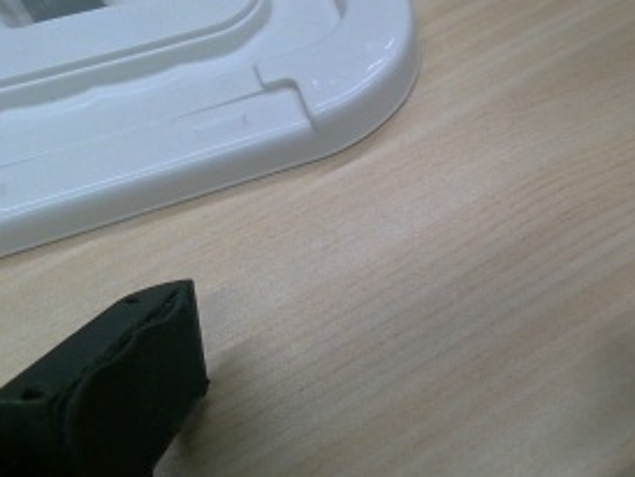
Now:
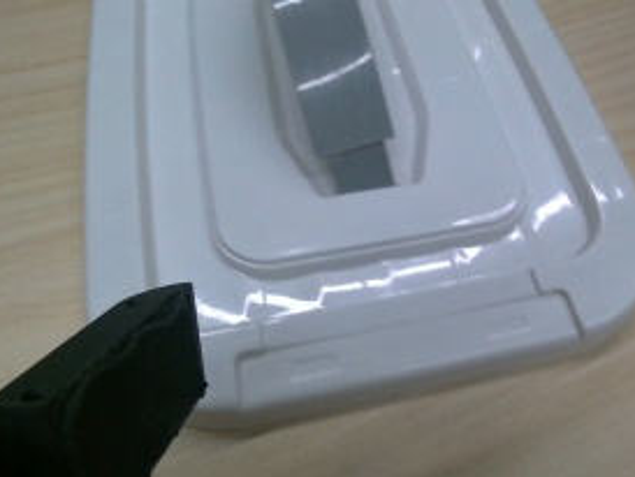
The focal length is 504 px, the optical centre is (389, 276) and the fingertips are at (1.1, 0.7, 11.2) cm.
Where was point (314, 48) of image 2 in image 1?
out of view
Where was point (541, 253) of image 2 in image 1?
[277, 48]
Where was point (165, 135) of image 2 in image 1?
out of view
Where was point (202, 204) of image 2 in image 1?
out of view
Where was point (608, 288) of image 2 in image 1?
[346, 68]
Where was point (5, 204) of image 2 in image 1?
out of view
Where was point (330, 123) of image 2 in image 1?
out of view
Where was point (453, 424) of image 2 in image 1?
[167, 251]
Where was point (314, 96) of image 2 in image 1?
out of view
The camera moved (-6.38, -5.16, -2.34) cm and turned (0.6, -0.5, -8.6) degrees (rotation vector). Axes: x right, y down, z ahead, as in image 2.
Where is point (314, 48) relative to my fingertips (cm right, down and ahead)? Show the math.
Same point in image 1: out of view, so can't triangulate
Depth ≈ 13.9 cm
Right of the camera = (x − centre x) × depth ÷ focal length = (314 − 389) × 13.9 ÷ 504 = -2.1 cm
Down from the camera = (y − centre y) × depth ÷ focal length = (48 − 276) × 13.9 ÷ 504 = -6.3 cm
From the fingertips = (right, down, depth) − fingertips = (-2.1, -6.3, 13.9) − (1.1, 0.7, 11.2) = (-3.2, -7.0, 2.7) cm
Would the fingertips close on that exact spot? no
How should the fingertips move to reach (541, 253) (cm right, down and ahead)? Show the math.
Same point in image 1: (277, 48)
Lens distortion: small
Without the rotation = (277, 48) rotated by (-0.6, 0.5, 8.6) degrees = (317, 41)
Parallax in x = 317 − 541 = -224 px
Pixels from centre = 317 − 389 = -72 px
Depth = (focal length × move right − pixels from centre × move ahead) ÷ parallax = (504 × (-6.38) − (-72) × (-2.34)) ÷ (-224) = (-3215.52 − 168.48) ÷ (-224) = -3384 ÷ (-224) = 15.1 cm
Right of the camera = (x − centre x) × depth ÷ focal length = (541 − 389) × 15.1 ÷ 504 = 4.6 cm
Down from the camera = (y − centre y) × depth ÷ focal length = (253 − 276) × 15.1 ÷ 504 = -0.7 cm
From the fingertips = (right, down, depth) − fingertips = (4.6, -0.7, 15.1) − (1.1, 0.7, 11.2) = (3.5, -1.4, 3.9) cm
Would the fingertips close on that exact spot? no
